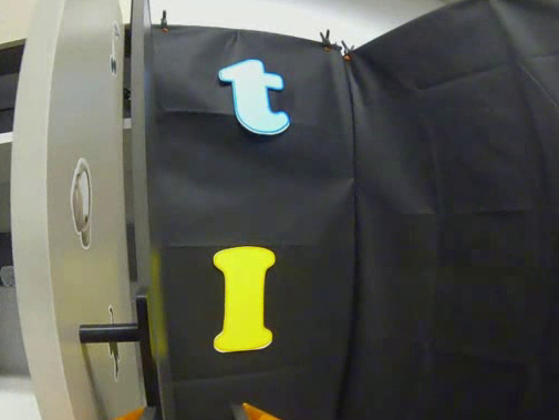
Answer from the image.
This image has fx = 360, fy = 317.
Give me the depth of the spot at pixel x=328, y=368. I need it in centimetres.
108.9 cm
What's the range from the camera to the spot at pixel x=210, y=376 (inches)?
36.7 in
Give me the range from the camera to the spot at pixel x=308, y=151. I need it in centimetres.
111.7 cm
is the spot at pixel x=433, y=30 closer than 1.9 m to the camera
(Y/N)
Y
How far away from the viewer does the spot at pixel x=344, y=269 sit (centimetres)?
113.1 cm
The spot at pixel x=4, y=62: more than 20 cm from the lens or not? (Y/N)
Y
